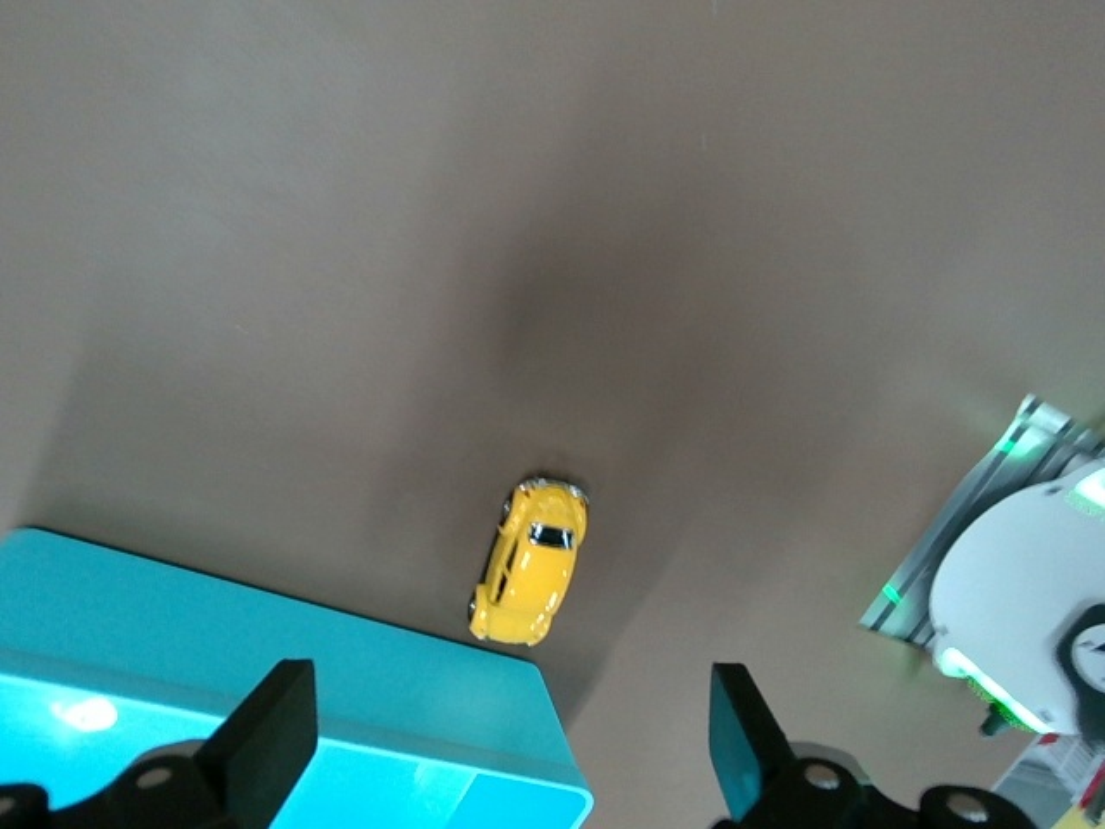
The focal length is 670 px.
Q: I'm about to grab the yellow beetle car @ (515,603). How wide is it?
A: 4.7 cm.
